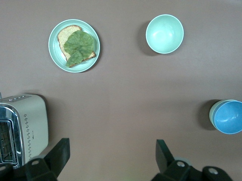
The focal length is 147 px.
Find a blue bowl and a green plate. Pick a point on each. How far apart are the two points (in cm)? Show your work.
Blue bowl: at (229, 117), depth ~ 59.7 cm
Green plate: at (53, 49), depth ~ 56.8 cm
Offset in the image plane ~ 76.0 cm
Depth offset = 59.7 - 56.8 = 2.9 cm
Distance = sqrt(offset in the image plane**2 + depth offset**2) = sqrt(76.0**2 + 2.9**2) = 76.1 cm
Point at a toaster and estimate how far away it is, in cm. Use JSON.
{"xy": [26, 124], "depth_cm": 48.6}
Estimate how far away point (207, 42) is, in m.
0.57
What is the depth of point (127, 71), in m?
0.59
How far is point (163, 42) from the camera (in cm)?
56.8
